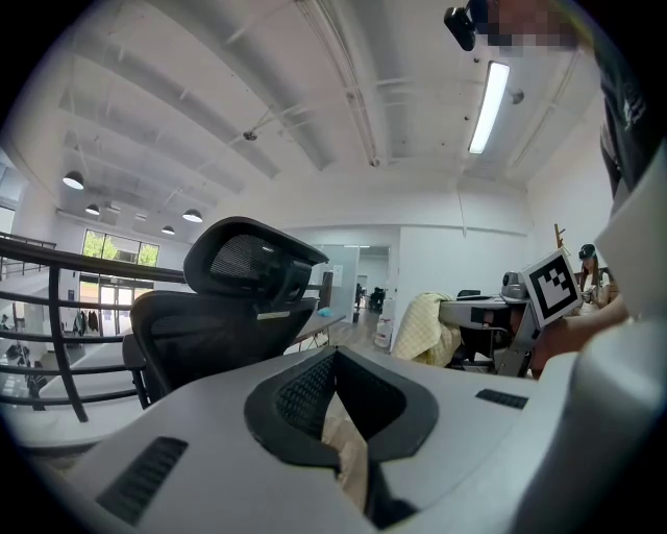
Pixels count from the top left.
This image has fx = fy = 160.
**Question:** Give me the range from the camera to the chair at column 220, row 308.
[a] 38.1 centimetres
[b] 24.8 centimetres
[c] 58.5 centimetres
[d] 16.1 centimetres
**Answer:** b

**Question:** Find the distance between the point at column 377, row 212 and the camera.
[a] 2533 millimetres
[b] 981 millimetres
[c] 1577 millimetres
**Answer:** a

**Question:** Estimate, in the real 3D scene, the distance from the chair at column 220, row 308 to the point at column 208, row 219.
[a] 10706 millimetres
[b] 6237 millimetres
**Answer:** b

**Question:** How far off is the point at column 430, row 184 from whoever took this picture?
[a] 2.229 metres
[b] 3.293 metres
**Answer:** a

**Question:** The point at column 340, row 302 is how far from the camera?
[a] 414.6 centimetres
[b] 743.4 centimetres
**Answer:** a

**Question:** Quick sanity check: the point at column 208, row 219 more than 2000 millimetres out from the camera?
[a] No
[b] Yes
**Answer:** b

